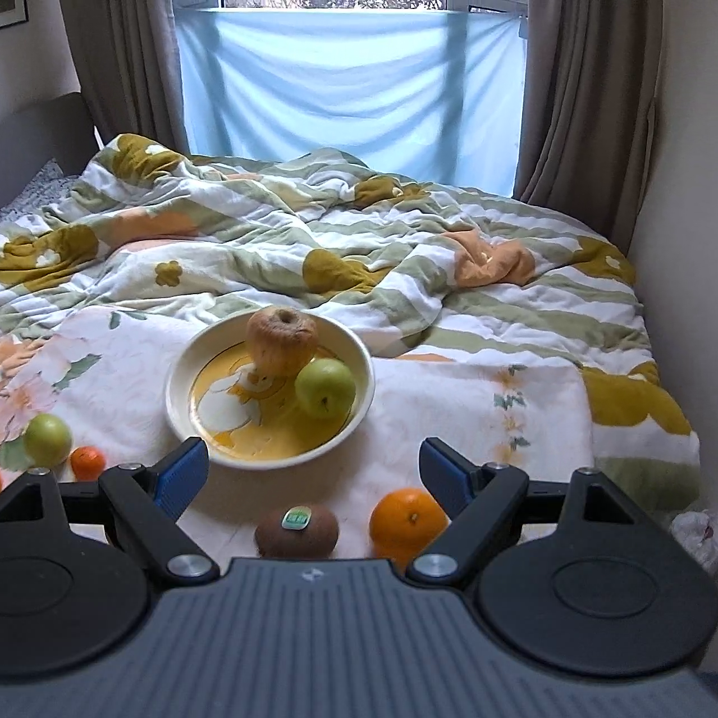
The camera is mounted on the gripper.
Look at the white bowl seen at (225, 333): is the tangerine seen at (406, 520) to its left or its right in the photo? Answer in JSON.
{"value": "right"}
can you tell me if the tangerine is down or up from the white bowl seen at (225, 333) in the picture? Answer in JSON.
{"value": "down"}
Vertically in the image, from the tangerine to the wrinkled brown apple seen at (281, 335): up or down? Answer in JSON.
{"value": "up"}
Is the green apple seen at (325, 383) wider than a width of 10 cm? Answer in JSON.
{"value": false}
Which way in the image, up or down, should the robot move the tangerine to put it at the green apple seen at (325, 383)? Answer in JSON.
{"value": "up"}
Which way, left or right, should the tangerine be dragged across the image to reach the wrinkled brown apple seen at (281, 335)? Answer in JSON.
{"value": "left"}
